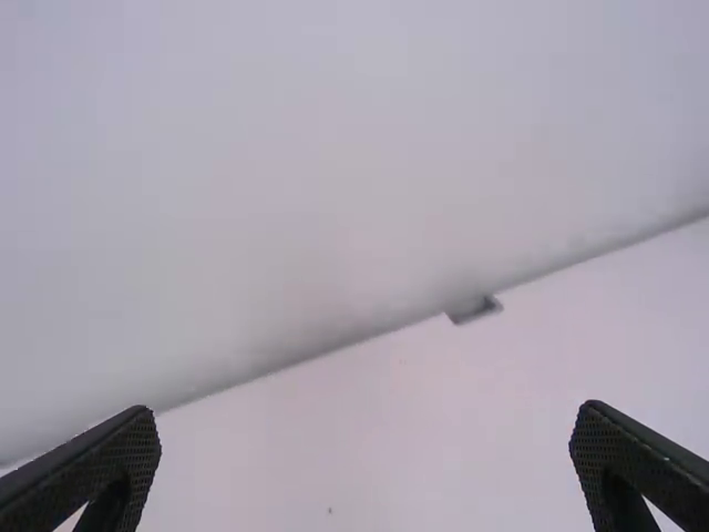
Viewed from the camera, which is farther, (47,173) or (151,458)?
(47,173)

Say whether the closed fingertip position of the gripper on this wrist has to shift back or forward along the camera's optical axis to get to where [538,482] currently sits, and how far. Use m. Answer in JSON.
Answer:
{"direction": "forward", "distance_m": 0.260}

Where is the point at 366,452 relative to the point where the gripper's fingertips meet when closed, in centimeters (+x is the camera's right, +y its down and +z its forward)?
(0.1, 13.7, 30.9)

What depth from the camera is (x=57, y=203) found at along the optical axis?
1.204 feet

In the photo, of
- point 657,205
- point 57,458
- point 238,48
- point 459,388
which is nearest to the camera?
point 57,458

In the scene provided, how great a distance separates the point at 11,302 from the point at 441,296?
0.46 meters

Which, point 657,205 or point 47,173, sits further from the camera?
point 657,205

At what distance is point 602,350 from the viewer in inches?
17.84

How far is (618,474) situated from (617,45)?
20.30 inches

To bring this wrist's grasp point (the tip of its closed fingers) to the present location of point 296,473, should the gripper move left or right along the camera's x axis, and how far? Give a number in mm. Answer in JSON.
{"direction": "left", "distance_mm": 63}

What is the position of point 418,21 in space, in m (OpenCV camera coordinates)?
(0.048, -0.221, 0.382)

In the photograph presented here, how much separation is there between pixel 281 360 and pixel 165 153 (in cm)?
27.4

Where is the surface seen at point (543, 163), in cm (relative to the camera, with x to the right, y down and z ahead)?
(20.9, -12.4, 50.2)

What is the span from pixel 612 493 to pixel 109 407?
21.20 inches

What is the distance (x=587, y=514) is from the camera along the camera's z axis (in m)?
0.33

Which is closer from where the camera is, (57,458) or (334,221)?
(57,458)

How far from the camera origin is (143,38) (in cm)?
32.8

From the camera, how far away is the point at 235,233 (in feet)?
1.41

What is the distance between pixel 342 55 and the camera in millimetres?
377

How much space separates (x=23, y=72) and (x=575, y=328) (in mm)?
559

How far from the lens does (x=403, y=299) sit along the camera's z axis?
54.2 cm

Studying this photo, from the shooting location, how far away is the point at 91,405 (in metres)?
0.48

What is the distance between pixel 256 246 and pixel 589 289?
1.315ft

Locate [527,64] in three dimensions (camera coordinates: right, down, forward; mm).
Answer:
(165, -207, 434)

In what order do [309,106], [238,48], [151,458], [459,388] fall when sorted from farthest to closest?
[459,388] → [309,106] → [238,48] → [151,458]

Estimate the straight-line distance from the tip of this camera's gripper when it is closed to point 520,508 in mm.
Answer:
316

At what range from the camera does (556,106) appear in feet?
1.54
